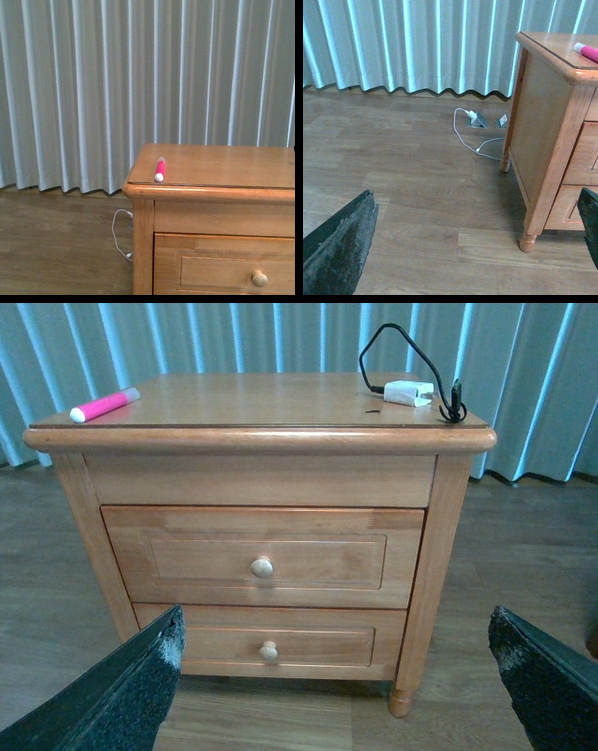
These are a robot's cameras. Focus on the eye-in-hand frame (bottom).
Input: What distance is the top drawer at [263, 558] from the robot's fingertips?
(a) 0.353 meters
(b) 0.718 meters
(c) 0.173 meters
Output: a
